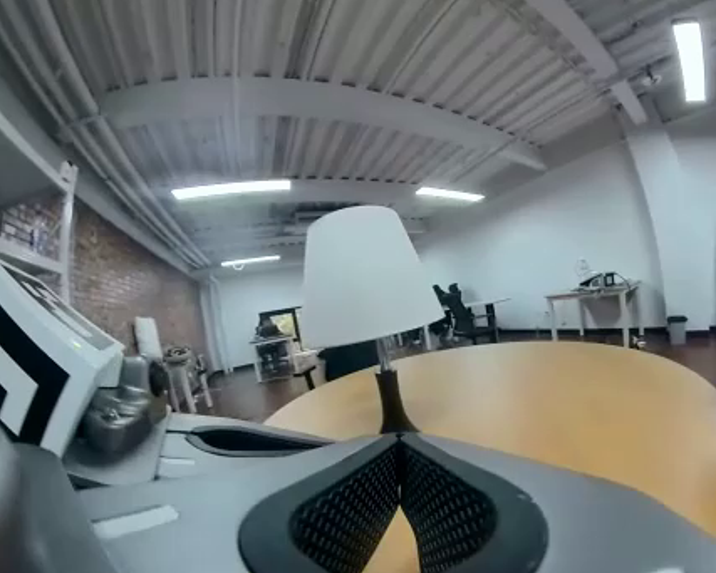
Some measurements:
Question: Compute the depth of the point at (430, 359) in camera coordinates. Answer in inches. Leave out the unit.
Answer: 36

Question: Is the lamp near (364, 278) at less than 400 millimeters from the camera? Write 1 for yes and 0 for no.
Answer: 1

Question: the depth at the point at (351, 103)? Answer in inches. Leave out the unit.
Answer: 83

